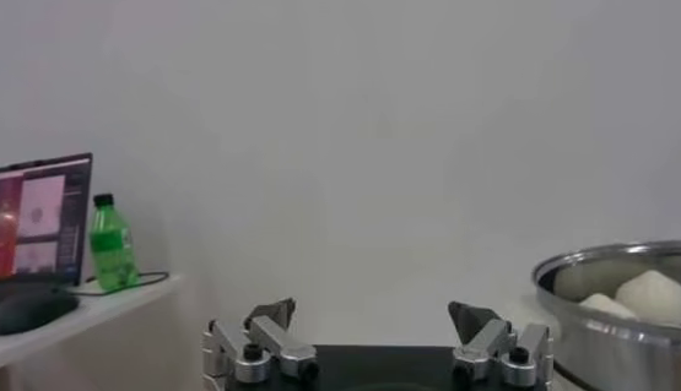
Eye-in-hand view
**please estimate depth for the point at 498,280
Roughly is fine.**
0.71 m

**Let me know whether the point at 481,213 is farther from the camera than 0.3 m. Yes or no?**
Yes

**At what distance from the camera does the point at 263,298 appear? Roughly is fine.**
0.86 m

**Find the depth of the point at 542,258. Roughly is fine.**
0.68 m

**What depth does the camera see the point at 39,210 at? Roughly is fine.**
0.83 m

**What depth does the camera see the point at 520,1 at? Roughly is fine.**
0.65 m

